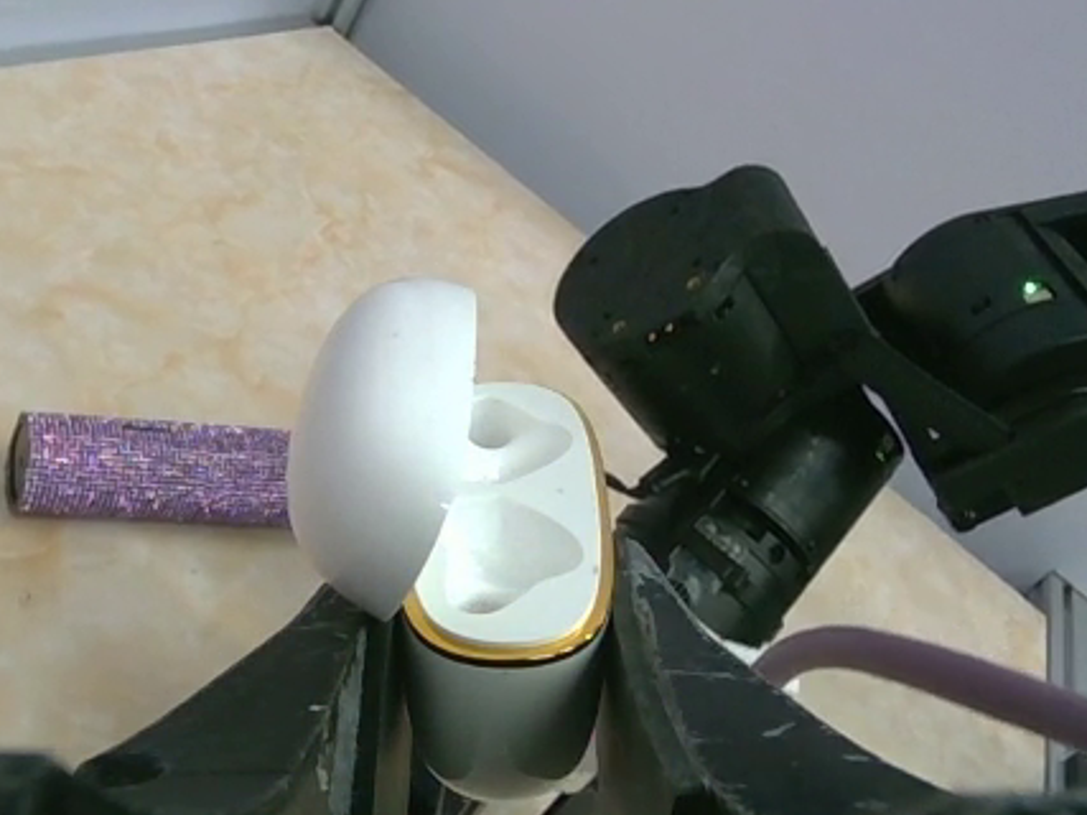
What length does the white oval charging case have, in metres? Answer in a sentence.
It's 0.052 m long.

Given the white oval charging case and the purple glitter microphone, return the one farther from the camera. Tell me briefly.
The purple glitter microphone, I'd say.

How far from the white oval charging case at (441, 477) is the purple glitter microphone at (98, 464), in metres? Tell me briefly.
~0.323 m

